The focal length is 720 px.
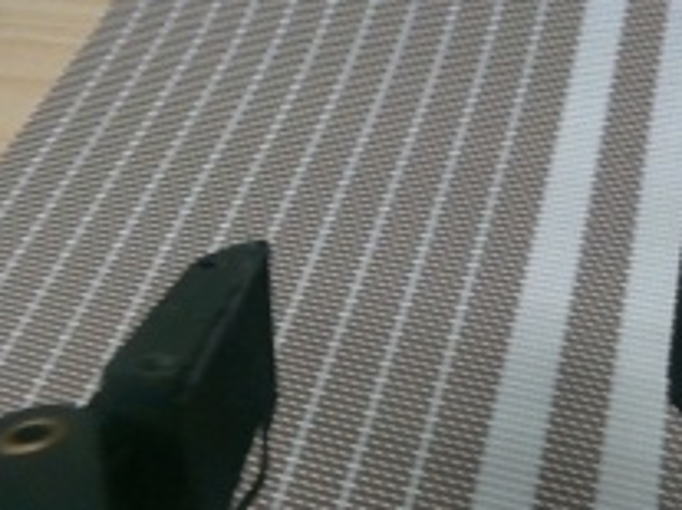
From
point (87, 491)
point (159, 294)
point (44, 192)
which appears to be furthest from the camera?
point (44, 192)

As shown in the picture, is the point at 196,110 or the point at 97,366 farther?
the point at 196,110

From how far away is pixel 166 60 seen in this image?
22.4cm

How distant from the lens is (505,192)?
0.175 m

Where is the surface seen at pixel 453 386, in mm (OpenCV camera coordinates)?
(24, 28, 151)

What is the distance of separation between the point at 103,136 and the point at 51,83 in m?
0.033

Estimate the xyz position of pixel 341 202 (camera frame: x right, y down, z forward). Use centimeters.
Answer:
(0.0, -1.3, 18.3)

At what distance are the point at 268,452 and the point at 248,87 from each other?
0.357 feet

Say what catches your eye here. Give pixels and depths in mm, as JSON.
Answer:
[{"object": "striped placemat", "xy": [637, 97], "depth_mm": 184}]

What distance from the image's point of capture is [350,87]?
20.4 centimetres

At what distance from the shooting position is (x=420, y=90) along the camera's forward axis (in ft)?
0.652

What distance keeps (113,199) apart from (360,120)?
2.73 inches

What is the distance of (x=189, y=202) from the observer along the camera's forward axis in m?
0.192

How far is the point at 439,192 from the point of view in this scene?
0.179 metres

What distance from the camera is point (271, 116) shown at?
204 mm

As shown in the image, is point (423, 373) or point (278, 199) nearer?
point (423, 373)

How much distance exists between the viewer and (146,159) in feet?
0.667

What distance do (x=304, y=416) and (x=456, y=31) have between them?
0.122 meters
